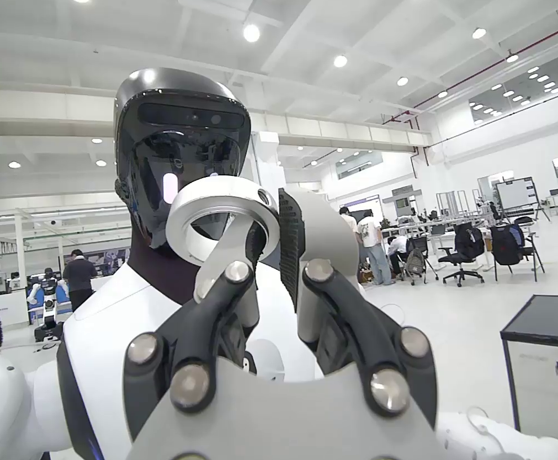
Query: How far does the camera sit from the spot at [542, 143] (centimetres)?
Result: Looks like 515.9 centimetres.
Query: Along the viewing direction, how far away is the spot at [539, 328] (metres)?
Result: About 0.672 metres from the camera.
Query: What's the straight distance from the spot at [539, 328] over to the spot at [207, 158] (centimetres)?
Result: My estimate is 94.9 centimetres.
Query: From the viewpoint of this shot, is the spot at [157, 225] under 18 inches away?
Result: yes
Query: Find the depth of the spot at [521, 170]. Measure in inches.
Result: That's 216.6 inches.
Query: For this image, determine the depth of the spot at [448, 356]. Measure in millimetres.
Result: I'd estimate 2359 millimetres.
